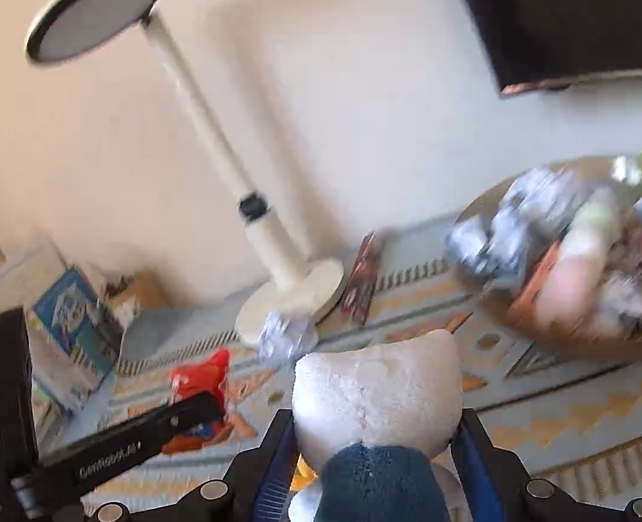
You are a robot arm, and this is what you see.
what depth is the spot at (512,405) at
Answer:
About 0.201 meters.
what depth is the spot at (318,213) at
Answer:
About 0.518 meters.
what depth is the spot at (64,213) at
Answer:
About 0.596 meters.
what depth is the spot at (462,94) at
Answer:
About 0.404 meters.
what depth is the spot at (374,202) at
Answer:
About 0.496 meters.
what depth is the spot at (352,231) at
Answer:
About 0.522 meters.
